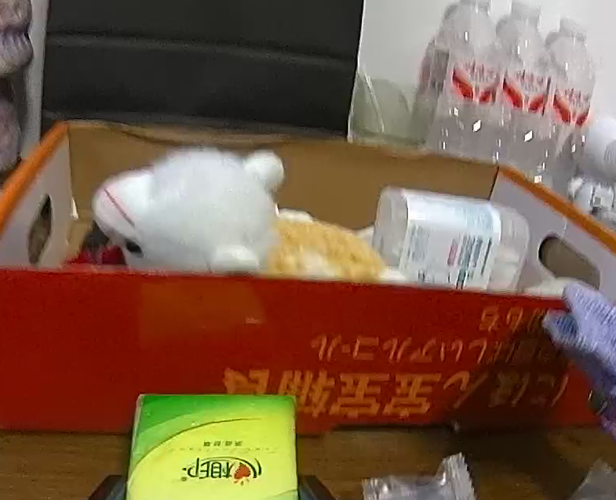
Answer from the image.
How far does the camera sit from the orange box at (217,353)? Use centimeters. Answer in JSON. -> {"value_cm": 19.5}
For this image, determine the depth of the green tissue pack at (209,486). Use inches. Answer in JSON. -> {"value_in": 5.4}
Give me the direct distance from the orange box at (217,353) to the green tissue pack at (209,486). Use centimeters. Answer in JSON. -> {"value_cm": 6.3}
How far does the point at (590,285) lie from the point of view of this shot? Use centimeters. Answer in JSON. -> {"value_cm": 34.0}
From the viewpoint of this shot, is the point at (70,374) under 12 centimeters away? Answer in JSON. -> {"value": false}
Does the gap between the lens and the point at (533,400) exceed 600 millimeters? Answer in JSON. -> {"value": false}
